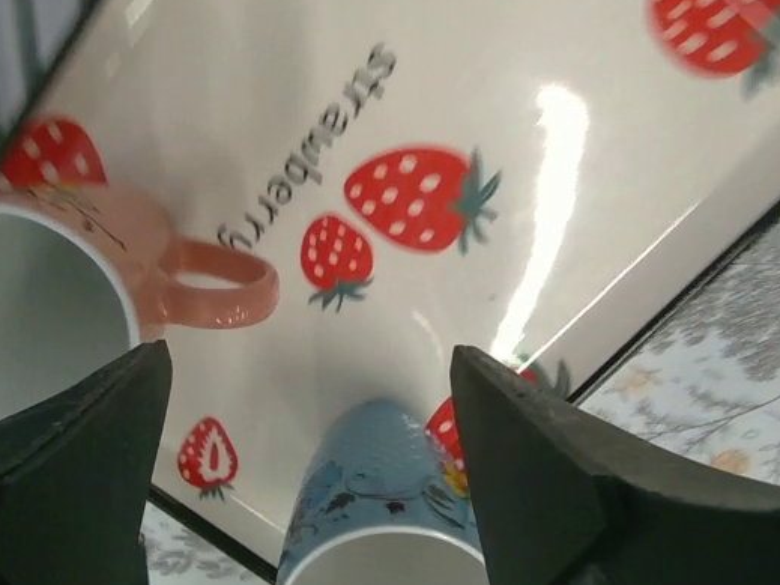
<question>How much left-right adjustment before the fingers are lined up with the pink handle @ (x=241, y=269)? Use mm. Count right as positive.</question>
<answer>-32</answer>
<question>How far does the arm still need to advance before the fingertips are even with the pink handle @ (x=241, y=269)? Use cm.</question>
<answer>11</answer>
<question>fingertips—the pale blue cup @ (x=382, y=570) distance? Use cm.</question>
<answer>18</answer>
